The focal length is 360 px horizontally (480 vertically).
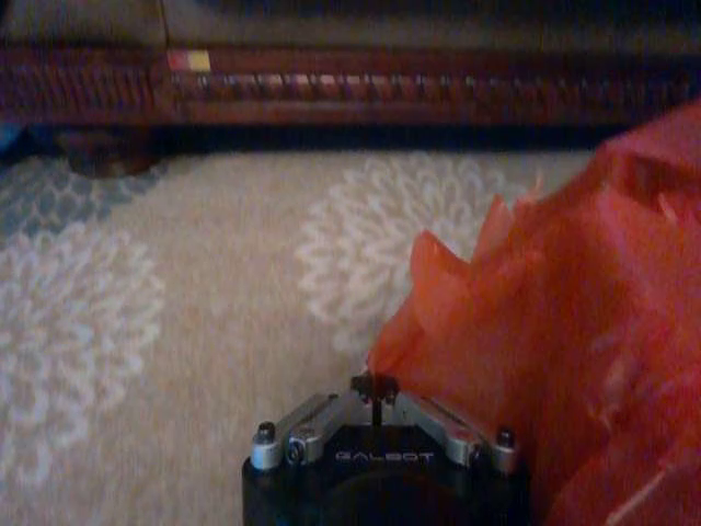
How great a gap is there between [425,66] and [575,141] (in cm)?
40.7

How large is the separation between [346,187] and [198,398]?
1.149 ft

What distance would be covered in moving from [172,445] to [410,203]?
424mm

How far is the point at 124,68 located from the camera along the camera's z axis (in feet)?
1.652

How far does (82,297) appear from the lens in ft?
1.441

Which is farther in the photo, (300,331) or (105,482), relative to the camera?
(300,331)

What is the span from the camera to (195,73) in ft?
1.692

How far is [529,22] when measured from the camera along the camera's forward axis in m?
0.542

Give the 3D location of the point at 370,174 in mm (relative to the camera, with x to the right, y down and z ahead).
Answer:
(28, -125, 642)

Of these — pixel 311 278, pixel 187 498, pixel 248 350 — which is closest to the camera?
pixel 187 498

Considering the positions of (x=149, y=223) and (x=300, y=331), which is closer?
(x=300, y=331)

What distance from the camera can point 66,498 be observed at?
0.305 m

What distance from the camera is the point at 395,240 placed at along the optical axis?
53.3 centimetres

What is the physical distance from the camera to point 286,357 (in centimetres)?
40.1

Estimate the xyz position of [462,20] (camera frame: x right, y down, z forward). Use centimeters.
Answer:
(16.1, -27.7, 53.1)

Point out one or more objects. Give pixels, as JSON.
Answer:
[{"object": "bag", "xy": [571, 330]}]

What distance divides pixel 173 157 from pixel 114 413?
404mm

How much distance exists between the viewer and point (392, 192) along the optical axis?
61.3 cm
